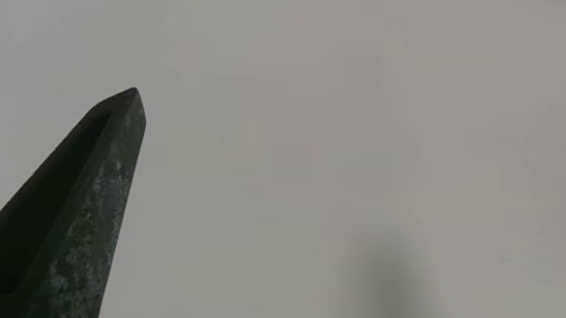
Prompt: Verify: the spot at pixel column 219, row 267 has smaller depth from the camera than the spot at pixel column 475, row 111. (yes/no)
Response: Yes

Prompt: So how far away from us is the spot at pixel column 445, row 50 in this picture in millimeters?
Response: Approx. 262mm

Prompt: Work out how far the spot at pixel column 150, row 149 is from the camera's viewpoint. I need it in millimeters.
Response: Approx. 238mm

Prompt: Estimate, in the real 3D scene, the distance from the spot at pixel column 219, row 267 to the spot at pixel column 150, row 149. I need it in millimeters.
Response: Approx. 63mm

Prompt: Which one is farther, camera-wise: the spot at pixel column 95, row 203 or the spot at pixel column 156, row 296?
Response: The spot at pixel column 156, row 296

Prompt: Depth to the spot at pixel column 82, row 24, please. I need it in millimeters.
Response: Approx. 299mm

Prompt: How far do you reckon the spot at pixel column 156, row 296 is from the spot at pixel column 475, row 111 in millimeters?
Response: Approx. 138mm

